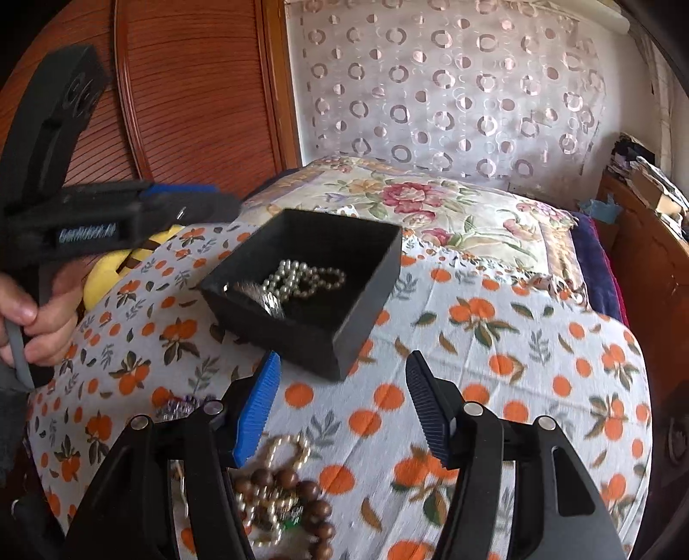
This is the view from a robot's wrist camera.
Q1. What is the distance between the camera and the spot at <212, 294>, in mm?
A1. Estimated at 180 millimetres.

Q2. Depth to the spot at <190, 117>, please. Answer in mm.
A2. About 696 millimetres.

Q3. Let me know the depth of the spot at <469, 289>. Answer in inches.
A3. Looks like 9.2 inches.

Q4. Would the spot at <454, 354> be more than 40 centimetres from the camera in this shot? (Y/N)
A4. N

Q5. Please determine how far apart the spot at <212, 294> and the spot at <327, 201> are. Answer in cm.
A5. The distance is about 87.4 centimetres.

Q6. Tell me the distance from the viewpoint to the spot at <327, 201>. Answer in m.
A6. Its depth is about 0.982 metres.

